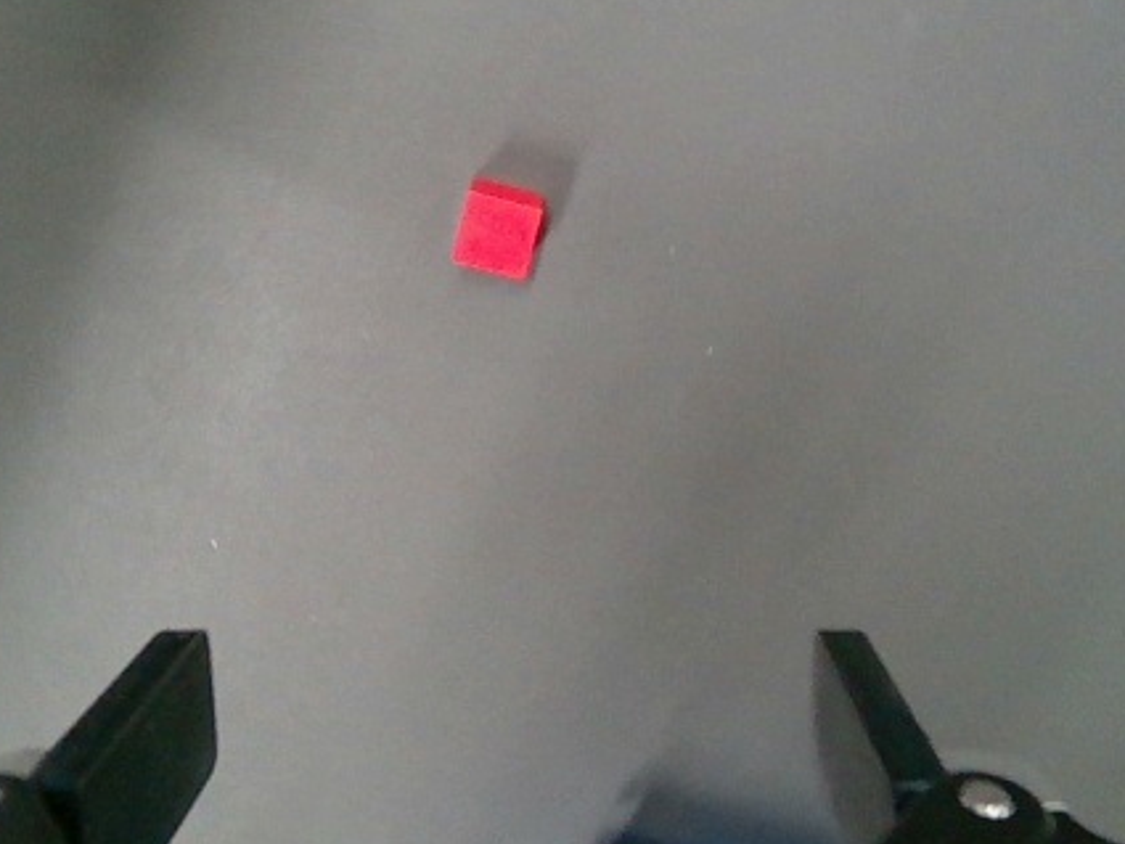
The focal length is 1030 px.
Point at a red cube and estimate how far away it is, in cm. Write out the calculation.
Pixel: (504, 218)
Edges: (488, 270), (510, 185)
Span in pixels = sqrt((510 - 488)**2 + (270 - 185)**2) = 88 px
True span ~ 4.2 cm
Depth = focal length * true span / span in pixels = 1030 * 4.2 / 88 = 49.2 cm
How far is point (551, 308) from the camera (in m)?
0.532
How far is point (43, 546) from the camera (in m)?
0.565
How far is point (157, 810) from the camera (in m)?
0.132
